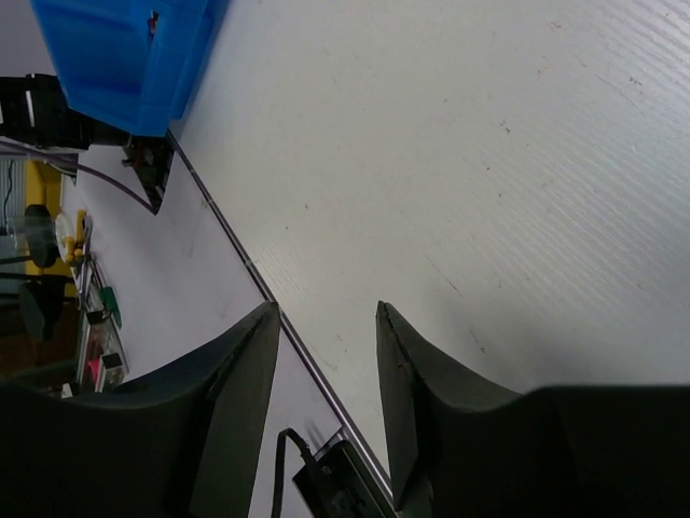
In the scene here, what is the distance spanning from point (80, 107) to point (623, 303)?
52.8 cm

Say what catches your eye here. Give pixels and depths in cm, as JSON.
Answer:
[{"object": "blue bins", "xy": [119, 54], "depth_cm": 51.3}]

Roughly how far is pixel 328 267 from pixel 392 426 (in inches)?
9.94

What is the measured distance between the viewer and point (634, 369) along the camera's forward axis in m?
0.201

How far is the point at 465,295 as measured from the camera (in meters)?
0.262

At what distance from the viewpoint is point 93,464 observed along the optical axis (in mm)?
46

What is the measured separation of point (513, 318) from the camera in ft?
0.793

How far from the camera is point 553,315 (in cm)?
22.5

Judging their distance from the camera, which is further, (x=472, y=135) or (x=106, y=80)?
(x=106, y=80)

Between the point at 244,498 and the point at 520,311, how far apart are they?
187 millimetres

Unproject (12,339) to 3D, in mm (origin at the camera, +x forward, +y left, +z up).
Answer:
(2059, 1643, -364)

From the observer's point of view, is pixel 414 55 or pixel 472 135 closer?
pixel 472 135

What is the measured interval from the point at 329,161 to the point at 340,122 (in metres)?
0.031

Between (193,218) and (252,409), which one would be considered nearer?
(252,409)

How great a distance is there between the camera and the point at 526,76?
0.720 ft

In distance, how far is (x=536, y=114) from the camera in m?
0.218

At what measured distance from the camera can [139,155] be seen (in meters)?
0.585

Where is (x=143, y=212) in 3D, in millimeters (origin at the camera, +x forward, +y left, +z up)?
(627, 301, 80)
